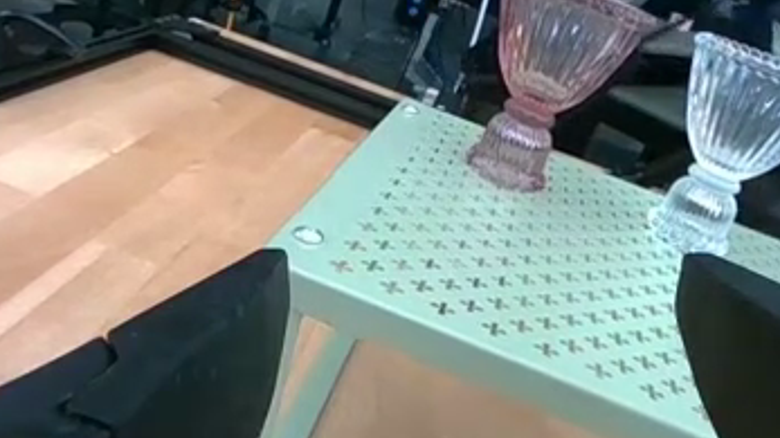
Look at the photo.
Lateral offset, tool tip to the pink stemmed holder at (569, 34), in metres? right by 0.052 m
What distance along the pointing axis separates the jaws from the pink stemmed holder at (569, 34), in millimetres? about 195 mm
